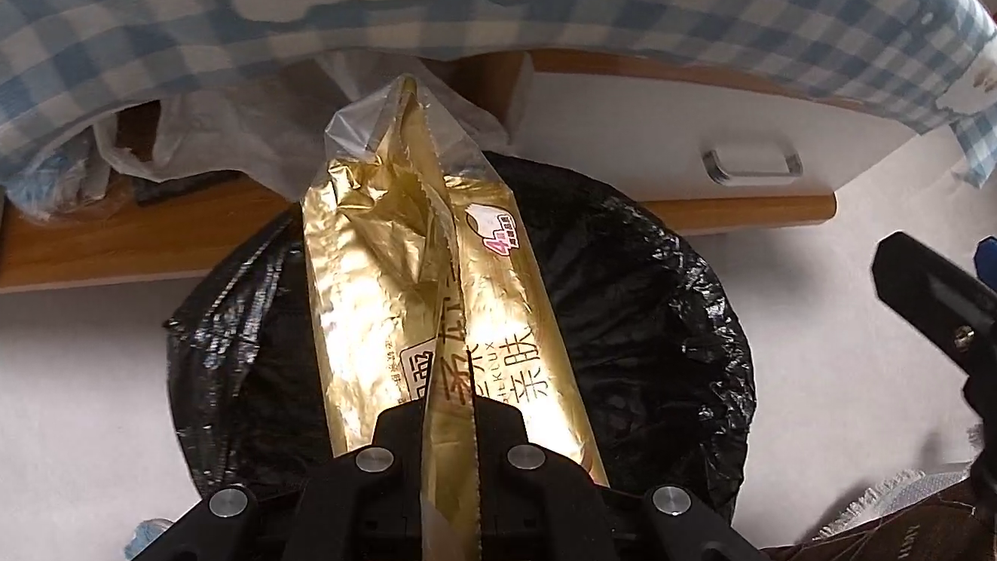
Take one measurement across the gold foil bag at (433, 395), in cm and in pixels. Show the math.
True size ≈ 7.6 cm
Edges: (326, 415), (571, 371)
Apparent size = √((571 - 326)² + (415 - 371)²) = 249 px
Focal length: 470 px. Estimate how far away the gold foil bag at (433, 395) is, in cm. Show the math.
Depth = focal length · true size / apparent size = 470 · 7.6 / 249 = 14.3 cm
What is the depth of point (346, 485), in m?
0.07
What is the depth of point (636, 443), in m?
0.27
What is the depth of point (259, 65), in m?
0.13
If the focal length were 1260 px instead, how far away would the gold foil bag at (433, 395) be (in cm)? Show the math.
Depth = focal length · true size / apparent size = 1260 · 7.6 / 249 = 38.5 cm
